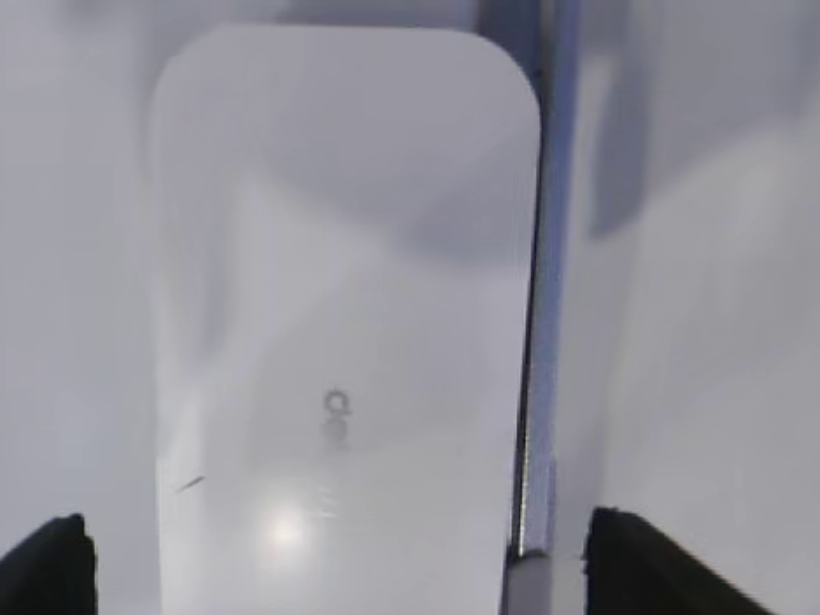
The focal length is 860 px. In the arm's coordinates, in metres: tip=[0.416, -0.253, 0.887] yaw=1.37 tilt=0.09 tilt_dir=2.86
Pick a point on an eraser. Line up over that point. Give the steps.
Eraser: at (339, 375)
Spot straight below the gripper: (333, 493)
Gap right in the picture: about 0.001 m
Gap up in the picture: about 0.021 m
Picture right, in the arm's axes = (cos(yaw), sin(yaw)) = (cos(1.37), sin(1.37)) = (0.199, 0.980)
Picture up, in the arm's axes = (-sin(yaw), cos(yaw)) = (-0.980, 0.199)
Move = gap right * picture right + gap up * picture up = 0.001 * (0.199, 0.980) + 0.021 * (-0.980, 0.199) = (-0.020, 0.005) m
Target = tip + move = (0.416, -0.253) + (-0.020, 0.005) = (0.396, -0.248) m
Distance to move = sqrt((-0.020)^2 + 0.005^2) = 0.021 m
Already lined up (within 0.02 m)? 0.021 >= 0.02, so no
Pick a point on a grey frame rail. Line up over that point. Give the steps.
Grey frame rail: at (551, 263)
Spot straight below the gripper: (333, 493)
Gap right in the picture: about 0.044 m
Gap up in the picture: about 0.031 m
Picture right, in the arm's axes = (cos(yaw), sin(yaw)) = (cos(1.37), sin(1.37)) = (0.199, 0.980)
Picture up, in the arm's axes = (-sin(yaw), cos(yaw)) = (-0.980, 0.199)
Move = gap right * picture right + gap up * picture up = 0.044 * (0.199, 0.980) + 0.031 * (-0.980, 0.199) = (-0.022, 0.049) m
Target = tip + move = (0.416, -0.253) + (-0.022, 0.049) = (0.394, -0.204) m
Distance to move = sqrt((-0.022)^2 + 0.049^2) = 0.054 m
Already lined up (within 0.02 m)? 0.054 >= 0.02, so no
